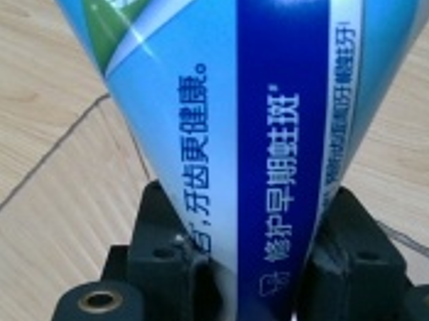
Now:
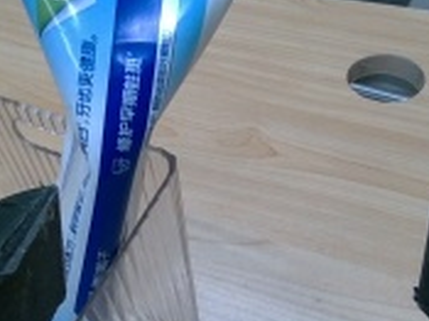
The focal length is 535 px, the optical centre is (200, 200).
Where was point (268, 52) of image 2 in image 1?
out of view
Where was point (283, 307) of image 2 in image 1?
out of view
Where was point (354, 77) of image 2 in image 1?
out of view
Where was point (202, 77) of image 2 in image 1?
hidden
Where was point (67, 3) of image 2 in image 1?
moved
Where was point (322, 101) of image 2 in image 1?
out of view
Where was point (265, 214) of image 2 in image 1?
out of view
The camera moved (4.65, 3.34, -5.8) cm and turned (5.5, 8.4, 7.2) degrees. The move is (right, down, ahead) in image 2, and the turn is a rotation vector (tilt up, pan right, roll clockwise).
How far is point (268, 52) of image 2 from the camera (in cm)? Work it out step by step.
In image 1: out of view, so can't triangulate
Depth by eye ≈ 38.7 cm
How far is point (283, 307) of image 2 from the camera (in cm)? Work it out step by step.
In image 1: out of view, so can't triangulate
Depth by eye ≈ 26.1 cm
